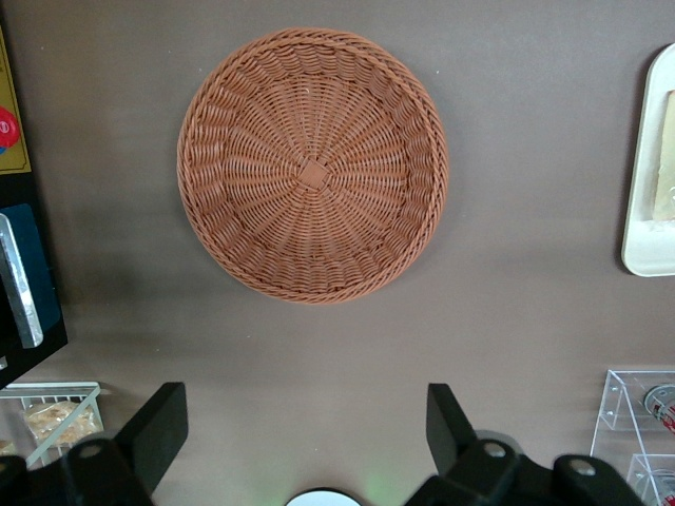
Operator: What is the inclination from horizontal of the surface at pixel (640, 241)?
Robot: 1 deg.
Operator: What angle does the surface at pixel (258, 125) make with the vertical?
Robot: 84 deg.
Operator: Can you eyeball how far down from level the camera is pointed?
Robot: 72 deg.
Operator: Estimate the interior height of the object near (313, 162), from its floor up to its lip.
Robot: 2 inches.
